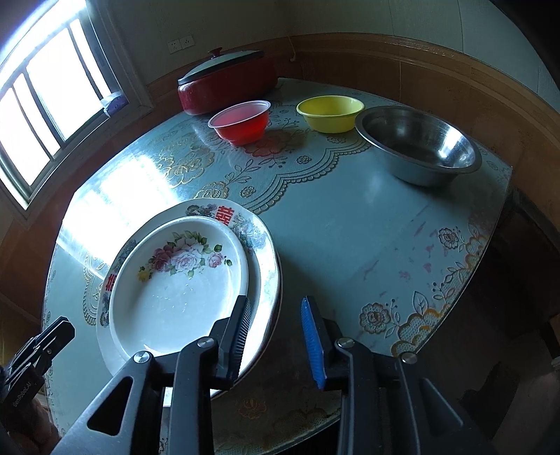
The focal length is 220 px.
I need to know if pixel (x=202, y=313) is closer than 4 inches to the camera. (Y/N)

N

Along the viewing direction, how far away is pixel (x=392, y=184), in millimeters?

240

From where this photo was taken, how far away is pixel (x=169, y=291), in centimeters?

19.5

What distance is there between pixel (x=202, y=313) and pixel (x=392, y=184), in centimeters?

26.3

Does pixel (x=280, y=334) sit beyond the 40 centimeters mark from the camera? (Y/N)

N

